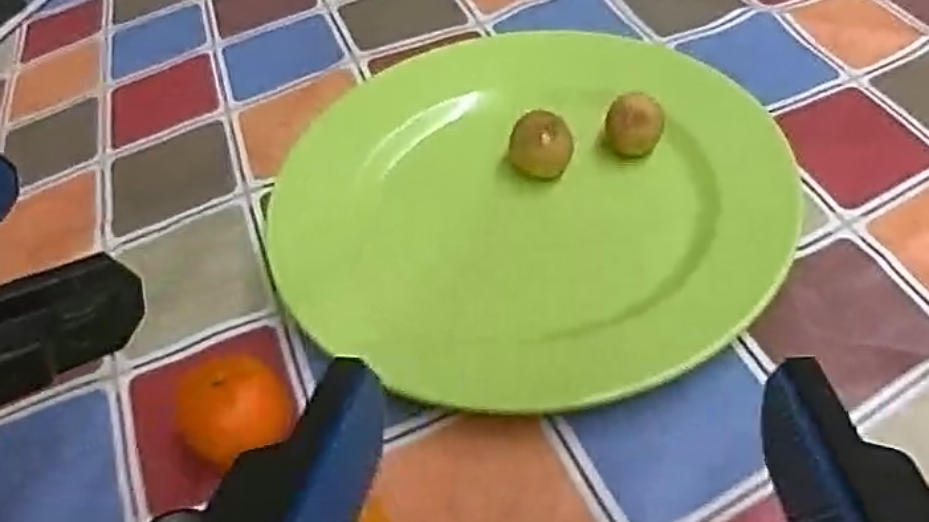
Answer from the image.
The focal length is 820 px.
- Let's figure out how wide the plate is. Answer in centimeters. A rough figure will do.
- about 22 centimeters
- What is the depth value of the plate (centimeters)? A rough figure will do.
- about 30 centimeters
